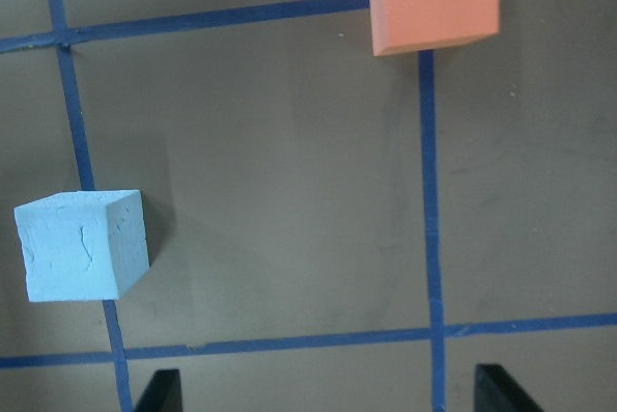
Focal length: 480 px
The lateral correction needed for the block at (83,240) is to the left.
Depth-wise, along the approach, the block at (83,240) lies in front of the fingers by 136 millimeters.
To bring the jaws onto the block at (83,240) vertically in the wrist view, the gripper should travel 20 millimeters up.
